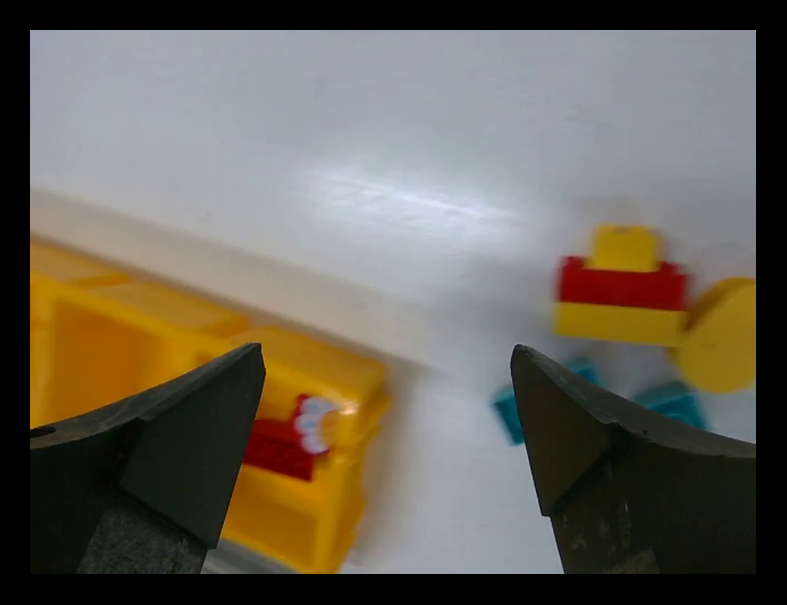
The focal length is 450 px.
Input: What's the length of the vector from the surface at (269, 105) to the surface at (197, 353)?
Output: Approximately 17.7 centimetres.
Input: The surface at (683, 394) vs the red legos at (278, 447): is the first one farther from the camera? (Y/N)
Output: N
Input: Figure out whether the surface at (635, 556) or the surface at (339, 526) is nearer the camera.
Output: The surface at (635, 556), I think.
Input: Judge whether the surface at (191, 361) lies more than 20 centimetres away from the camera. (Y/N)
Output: Y
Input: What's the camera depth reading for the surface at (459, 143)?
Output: About 27.7 centimetres.
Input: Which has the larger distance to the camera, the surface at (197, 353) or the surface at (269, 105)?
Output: Probably the surface at (269, 105).
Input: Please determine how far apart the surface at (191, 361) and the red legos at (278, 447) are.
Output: Close to 9.6 centimetres.
